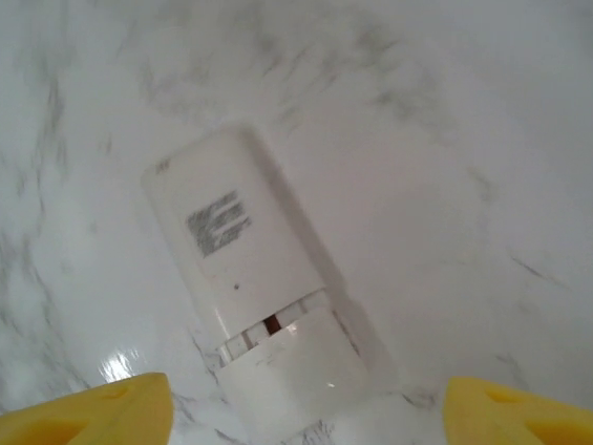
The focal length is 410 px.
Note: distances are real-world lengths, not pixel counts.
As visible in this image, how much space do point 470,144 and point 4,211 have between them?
0.242 m

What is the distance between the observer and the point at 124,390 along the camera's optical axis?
80mm

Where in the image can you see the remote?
[254, 275]

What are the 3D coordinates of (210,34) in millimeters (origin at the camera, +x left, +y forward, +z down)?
(49, 241, -108)

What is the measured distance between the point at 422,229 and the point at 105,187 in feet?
0.530

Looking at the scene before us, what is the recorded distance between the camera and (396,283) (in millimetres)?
178

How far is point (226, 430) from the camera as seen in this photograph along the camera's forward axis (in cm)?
16.9

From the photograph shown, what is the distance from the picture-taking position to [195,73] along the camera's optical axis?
0.233 meters

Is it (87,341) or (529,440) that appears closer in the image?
(529,440)

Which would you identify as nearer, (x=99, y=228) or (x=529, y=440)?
(x=529, y=440)

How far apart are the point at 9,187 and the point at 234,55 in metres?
0.143

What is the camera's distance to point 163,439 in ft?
0.288

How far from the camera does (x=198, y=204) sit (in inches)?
7.31

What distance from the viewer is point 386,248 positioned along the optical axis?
18.3 cm

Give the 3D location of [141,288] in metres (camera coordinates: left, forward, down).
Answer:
(0.074, 0.196, 0.031)

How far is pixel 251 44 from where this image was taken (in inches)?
9.19

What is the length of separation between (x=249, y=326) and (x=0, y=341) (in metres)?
0.130

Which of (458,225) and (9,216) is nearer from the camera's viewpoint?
(458,225)
